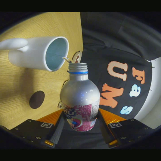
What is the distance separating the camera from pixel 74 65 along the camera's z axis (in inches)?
3.88

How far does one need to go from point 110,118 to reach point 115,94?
0.82 metres

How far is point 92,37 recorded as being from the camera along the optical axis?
79.2 cm

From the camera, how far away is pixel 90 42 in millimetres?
889

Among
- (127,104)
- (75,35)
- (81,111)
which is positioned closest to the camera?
(81,111)

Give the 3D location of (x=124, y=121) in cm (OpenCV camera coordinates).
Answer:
(6.0, 7.1, 6.4)

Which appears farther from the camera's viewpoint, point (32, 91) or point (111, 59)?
point (111, 59)

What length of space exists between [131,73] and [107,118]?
102.5 centimetres

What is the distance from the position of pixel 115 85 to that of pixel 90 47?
77.0 centimetres

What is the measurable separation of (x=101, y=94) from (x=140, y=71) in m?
0.81

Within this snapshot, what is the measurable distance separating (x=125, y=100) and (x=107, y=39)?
1124mm

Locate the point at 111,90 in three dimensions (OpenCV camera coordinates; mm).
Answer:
(362, 146, 818)

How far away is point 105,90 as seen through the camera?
32.47 inches

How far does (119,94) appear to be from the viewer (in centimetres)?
80.0

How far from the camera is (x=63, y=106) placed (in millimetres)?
104

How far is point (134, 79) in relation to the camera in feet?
2.69

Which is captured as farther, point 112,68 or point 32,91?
point 112,68

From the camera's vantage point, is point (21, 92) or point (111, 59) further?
point (111, 59)

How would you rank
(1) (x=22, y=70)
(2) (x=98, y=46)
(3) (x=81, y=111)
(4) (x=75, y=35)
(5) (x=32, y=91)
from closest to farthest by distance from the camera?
(3) (x=81, y=111)
(1) (x=22, y=70)
(5) (x=32, y=91)
(4) (x=75, y=35)
(2) (x=98, y=46)

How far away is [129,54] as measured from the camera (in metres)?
0.88

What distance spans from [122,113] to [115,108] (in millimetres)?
168

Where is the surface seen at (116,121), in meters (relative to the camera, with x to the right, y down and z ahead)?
(0.051, 0.075, 0.074)

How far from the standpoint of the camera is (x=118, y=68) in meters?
0.86
